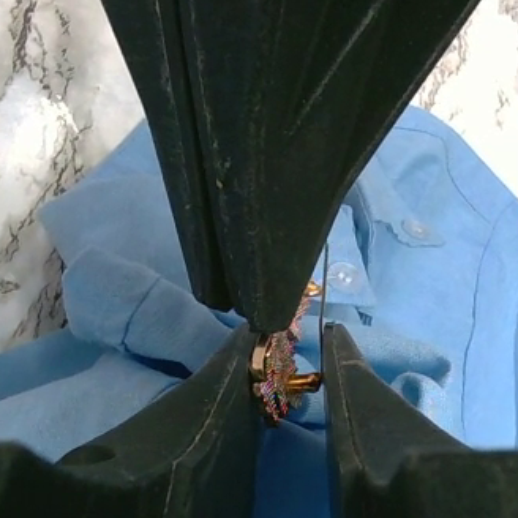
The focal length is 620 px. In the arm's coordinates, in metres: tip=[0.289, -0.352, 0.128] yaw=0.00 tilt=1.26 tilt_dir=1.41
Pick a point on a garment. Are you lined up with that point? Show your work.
Garment: at (457, 292)
Going straight down, the gripper lands at: (177, 393)
Gap right in the image ≈ 0.138 m
Gap up in the image ≈ 0.058 m
Image right, in the arm's axes = (cos(yaw), sin(yaw)) = (cos(0.00), sin(0.00)) = (1.000, 0.000)
Image up, in the arm's axes = (-sin(yaw), cos(yaw)) = (0.000, 1.000)
Move = gap right × image right + gap up × image up = 0.138 × (1.000, 0.000) + 0.058 × (0.000, 1.000) = (0.138, 0.058) m
Goal = tip + move = (0.289, -0.352) + (0.138, 0.058) = (0.427, -0.294) m
Length of the move = √(0.138² + 0.058²) = 0.150 m
Lined up (within 0.02 m)? 0.150 ≥ 0.02, so no
